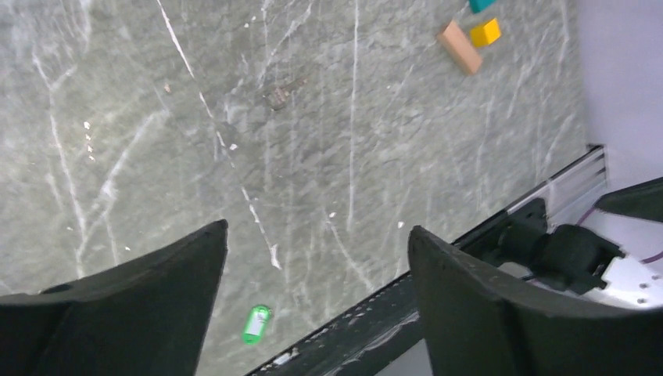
- Would the gripper still be short of the green key tag after advancing 2.8 centimeters in the direction it points? Yes or no?
- yes
- Would the gripper still be short of the small yellow block after advancing 30 centimeters in the direction it points? Yes or no?
- yes
- Estimate how far the small yellow block sits to the left or right of the gripper tips.
- right by 20.5 centimeters
- What's the left-right separation from the fingertips to the green key tag?
- left by 7.6 centimeters
